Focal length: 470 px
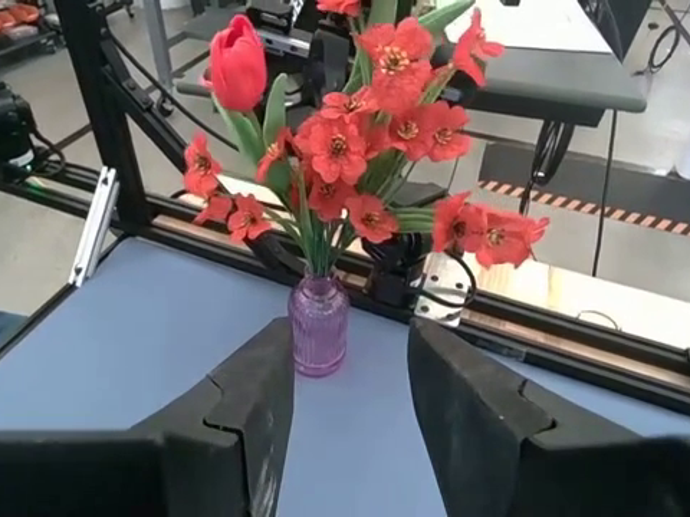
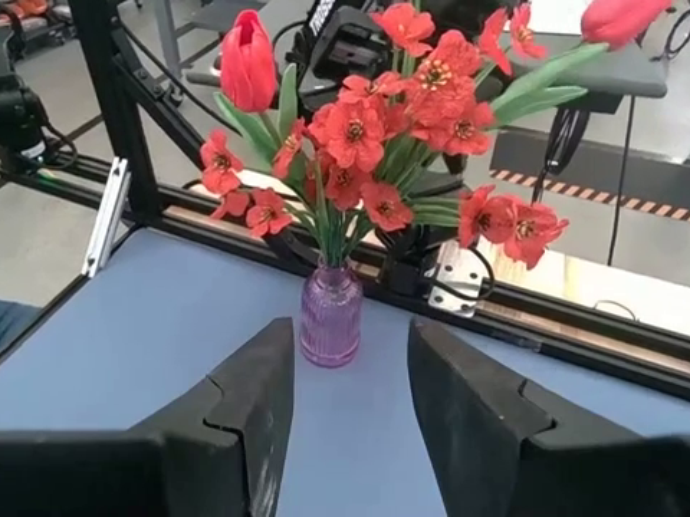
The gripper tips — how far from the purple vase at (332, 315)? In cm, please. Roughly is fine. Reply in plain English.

approx 33 cm

